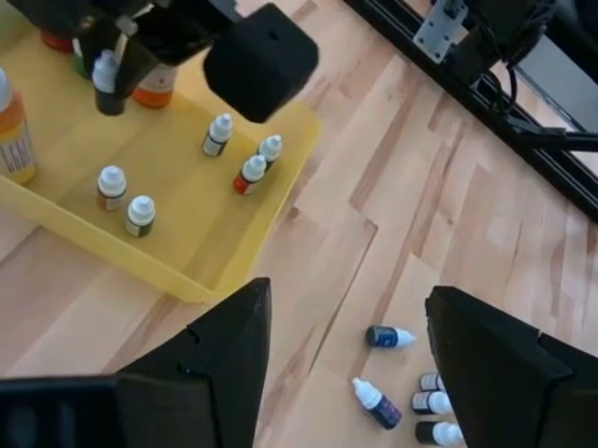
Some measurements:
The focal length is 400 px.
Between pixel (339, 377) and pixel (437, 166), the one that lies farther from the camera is pixel (437, 166).
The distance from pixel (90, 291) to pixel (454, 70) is 0.53 m.
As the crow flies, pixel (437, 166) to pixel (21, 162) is 0.42 m.
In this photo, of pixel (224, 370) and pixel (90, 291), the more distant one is pixel (90, 291).
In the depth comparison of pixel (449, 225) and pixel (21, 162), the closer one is pixel (21, 162).
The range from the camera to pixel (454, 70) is 0.56 m.
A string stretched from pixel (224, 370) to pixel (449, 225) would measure 0.44 m.
